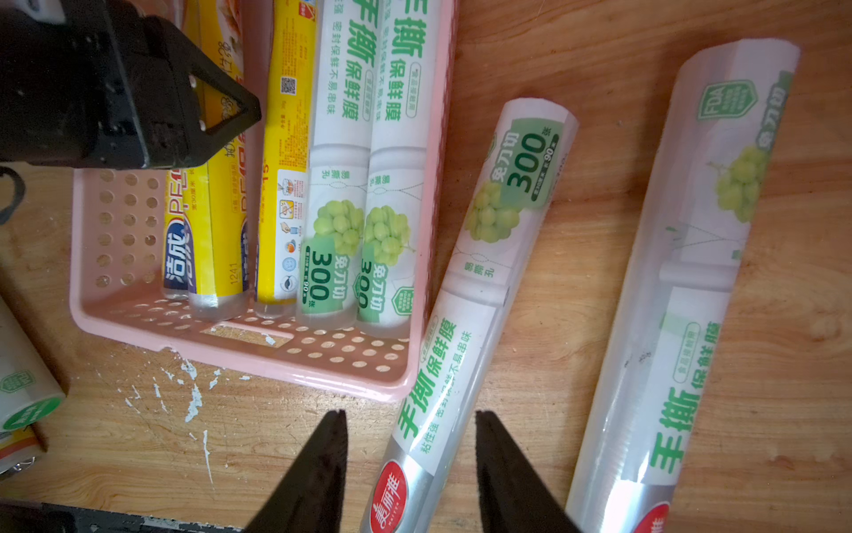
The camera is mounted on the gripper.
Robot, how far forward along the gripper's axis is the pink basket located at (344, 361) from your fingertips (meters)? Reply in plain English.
The forward distance from the fingertips along the approach axis to the pink basket located at (344, 361) is 0.074 m.
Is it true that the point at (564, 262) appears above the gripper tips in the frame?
Yes.
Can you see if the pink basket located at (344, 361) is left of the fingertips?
yes
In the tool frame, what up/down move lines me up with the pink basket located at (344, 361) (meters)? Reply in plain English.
The up/down move of the end effector in its own frame that lines it up with the pink basket located at (344, 361) is 0.044 m down.
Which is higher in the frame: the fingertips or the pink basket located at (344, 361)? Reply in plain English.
The pink basket located at (344, 361) is higher in the frame.
